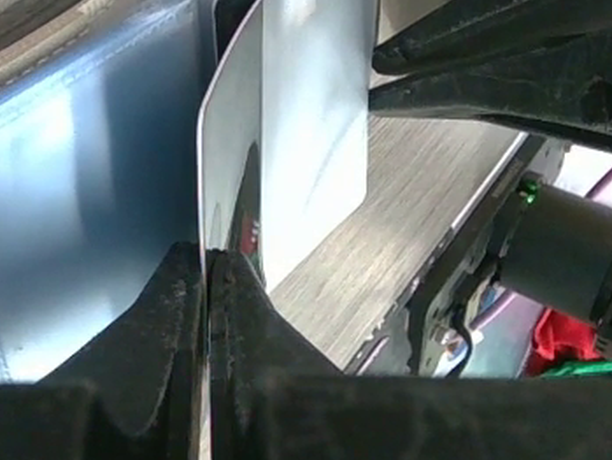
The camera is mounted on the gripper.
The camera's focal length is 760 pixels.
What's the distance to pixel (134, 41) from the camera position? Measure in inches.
4.7
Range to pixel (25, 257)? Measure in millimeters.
116
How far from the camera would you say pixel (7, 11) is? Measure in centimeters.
10.8
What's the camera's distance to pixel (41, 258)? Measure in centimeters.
12.0
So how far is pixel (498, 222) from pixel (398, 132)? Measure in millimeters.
160
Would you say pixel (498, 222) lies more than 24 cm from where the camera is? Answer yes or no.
yes
